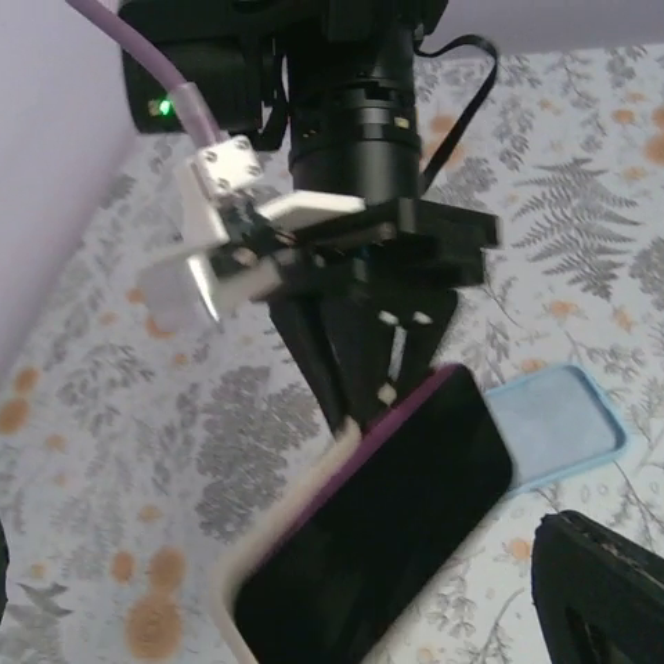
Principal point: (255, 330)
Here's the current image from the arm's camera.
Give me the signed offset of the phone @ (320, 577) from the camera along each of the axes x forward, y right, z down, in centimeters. 21.5, 2.3, 8.9
